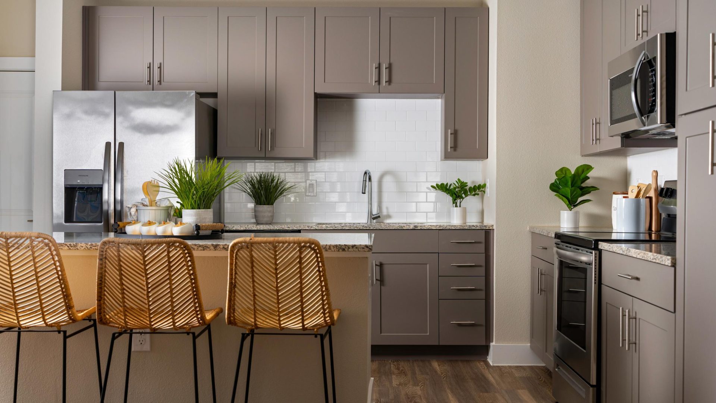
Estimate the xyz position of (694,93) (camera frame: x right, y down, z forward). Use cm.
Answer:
(121, -39, 178)

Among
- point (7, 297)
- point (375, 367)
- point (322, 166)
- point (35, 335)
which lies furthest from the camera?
point (322, 166)

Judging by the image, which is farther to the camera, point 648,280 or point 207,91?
point 207,91

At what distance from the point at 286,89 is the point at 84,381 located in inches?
93.1

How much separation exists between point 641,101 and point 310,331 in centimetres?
189

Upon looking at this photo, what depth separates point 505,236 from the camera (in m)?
3.46

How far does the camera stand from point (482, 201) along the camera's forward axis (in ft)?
13.1

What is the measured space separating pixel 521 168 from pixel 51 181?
11.0 ft

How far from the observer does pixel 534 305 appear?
10.9 ft

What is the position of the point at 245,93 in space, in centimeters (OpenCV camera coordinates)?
(-85, -82, 376)

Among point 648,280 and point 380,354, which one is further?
point 380,354

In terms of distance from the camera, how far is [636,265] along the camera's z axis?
6.73ft

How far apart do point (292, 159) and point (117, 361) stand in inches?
83.8

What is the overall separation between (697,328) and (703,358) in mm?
96

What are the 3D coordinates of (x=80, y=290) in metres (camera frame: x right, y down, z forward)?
(-1.26, 0.40, 2.24)

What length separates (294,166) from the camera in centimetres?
412

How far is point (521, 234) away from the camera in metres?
3.45

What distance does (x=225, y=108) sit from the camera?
3770 mm

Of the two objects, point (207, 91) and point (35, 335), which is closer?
point (35, 335)

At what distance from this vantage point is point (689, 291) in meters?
1.73

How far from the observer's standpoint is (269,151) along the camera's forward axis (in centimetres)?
378

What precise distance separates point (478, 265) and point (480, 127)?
3.37 feet

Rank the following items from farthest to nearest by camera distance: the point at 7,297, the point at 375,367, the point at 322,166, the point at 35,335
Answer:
the point at 322,166
the point at 375,367
the point at 35,335
the point at 7,297
